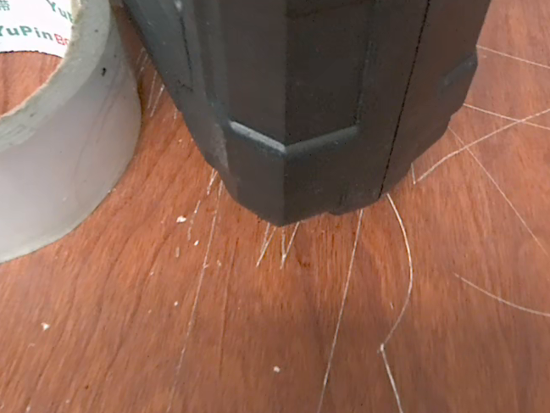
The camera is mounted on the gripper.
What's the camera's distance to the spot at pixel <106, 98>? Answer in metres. From the viewpoint of this photo, the spot at pixel <106, 98> is 0.170 m away.
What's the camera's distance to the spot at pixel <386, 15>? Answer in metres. From the viewpoint of this photo, the spot at pixel <386, 15> is 0.111 m away.
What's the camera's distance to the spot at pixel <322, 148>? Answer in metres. From the viewpoint of this photo, the spot at pixel <322, 148> is 0.141 m away.
